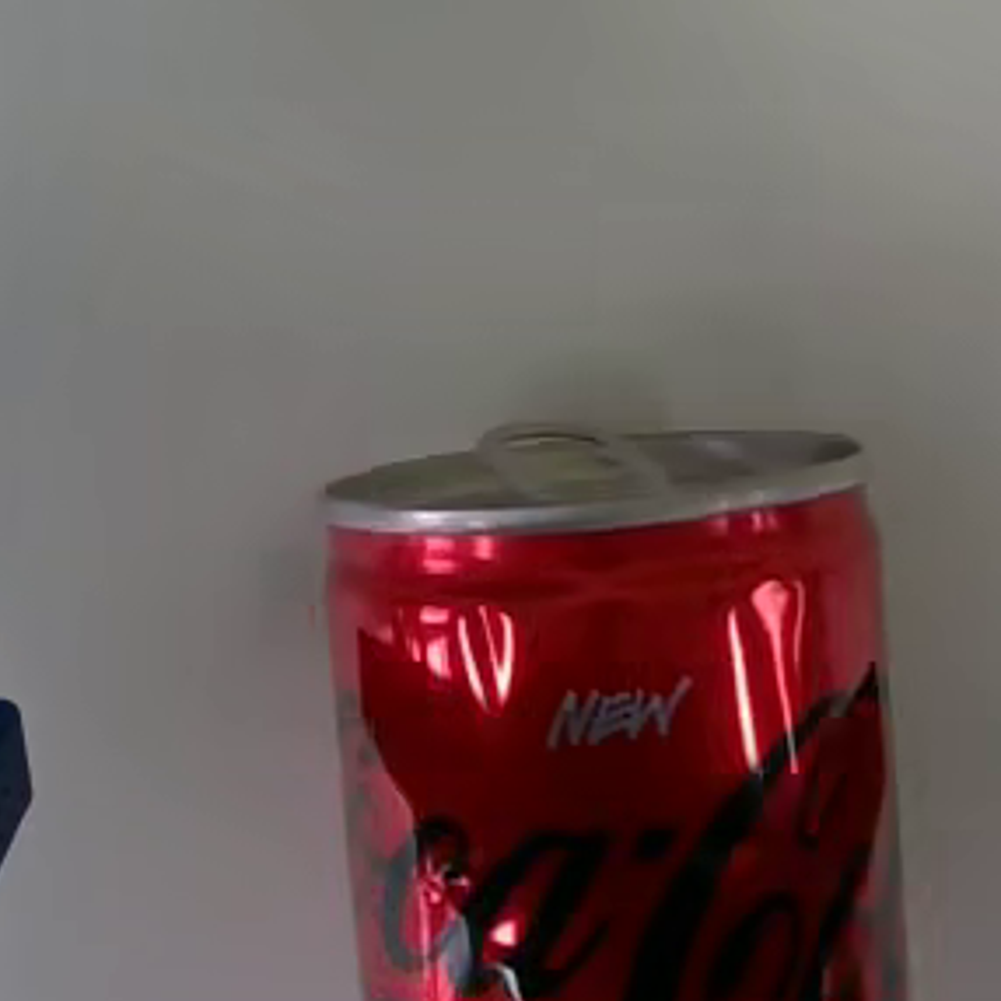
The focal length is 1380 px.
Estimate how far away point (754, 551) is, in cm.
11.0
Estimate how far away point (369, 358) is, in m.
0.162
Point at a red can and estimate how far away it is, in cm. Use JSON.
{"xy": [624, 796], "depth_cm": 10.7}
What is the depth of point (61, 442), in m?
0.163
